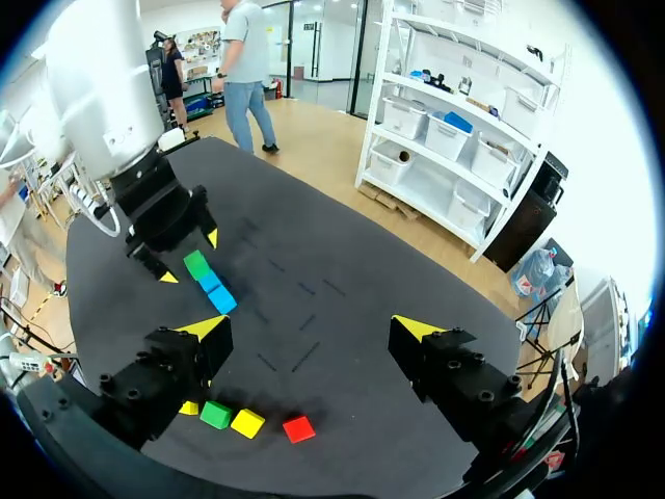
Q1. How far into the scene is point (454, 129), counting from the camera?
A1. 96 cm

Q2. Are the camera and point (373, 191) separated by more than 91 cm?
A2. Yes

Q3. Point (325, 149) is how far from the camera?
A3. 215 cm

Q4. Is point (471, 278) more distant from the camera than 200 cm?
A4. No

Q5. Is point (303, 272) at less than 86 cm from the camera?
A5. Yes

